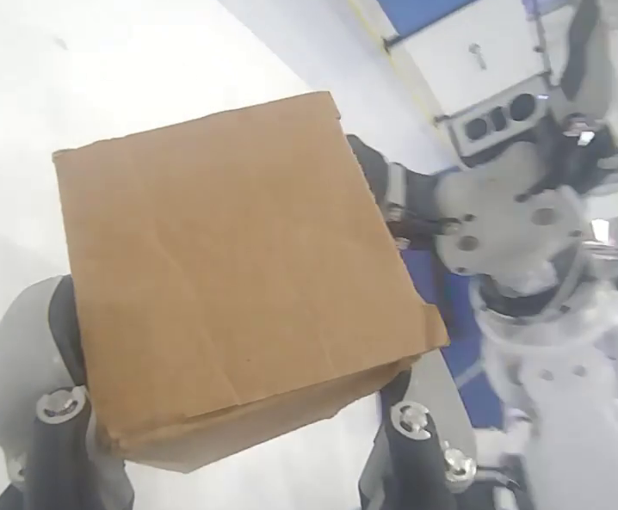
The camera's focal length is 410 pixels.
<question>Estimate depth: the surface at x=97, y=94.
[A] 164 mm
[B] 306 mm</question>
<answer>[B]</answer>
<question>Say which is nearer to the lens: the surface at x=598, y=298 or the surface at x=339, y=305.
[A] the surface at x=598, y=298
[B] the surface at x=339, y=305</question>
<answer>[B]</answer>
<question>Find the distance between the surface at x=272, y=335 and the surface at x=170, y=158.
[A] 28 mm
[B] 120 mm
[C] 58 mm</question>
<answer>[C]</answer>
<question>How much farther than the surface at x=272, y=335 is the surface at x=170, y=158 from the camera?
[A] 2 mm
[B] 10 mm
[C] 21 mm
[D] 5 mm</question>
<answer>[C]</answer>
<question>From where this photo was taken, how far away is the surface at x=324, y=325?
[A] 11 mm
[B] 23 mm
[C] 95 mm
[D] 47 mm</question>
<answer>[C]</answer>
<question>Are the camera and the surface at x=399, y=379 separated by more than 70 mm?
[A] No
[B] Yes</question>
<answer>[B]</answer>
